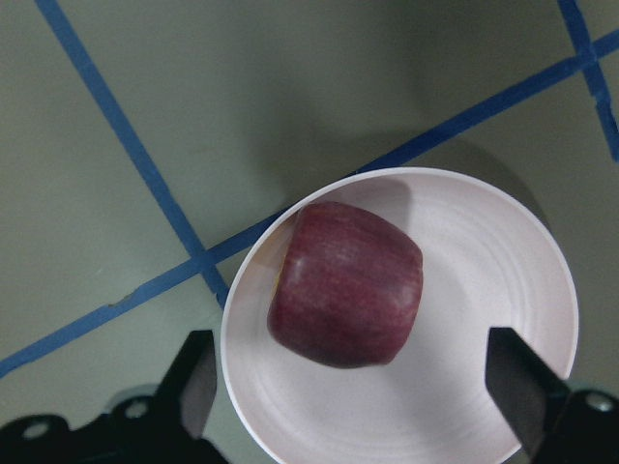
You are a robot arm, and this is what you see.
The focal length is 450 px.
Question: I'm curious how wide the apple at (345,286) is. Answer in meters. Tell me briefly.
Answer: My estimate is 0.060 m.

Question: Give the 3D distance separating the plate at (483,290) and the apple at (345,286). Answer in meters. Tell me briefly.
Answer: They're about 0.116 m apart.

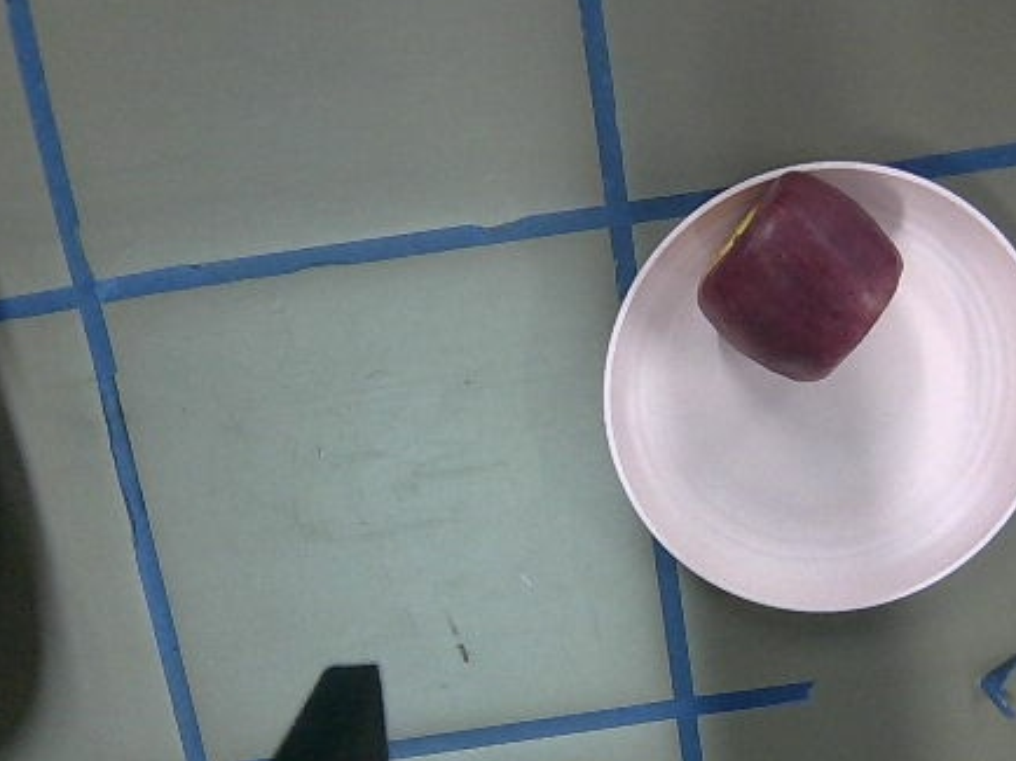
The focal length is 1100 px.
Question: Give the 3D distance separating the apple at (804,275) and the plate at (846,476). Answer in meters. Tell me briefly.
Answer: They're about 0.124 m apart.

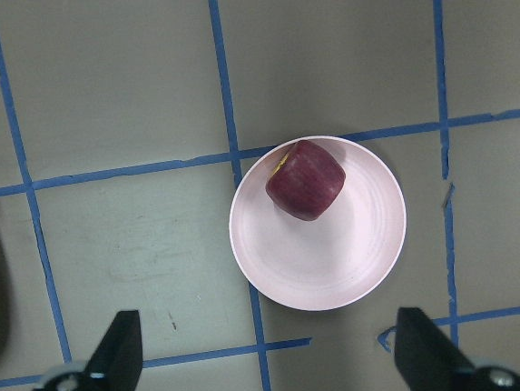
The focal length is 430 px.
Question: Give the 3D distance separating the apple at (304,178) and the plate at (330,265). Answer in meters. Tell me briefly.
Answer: They're about 0.136 m apart.

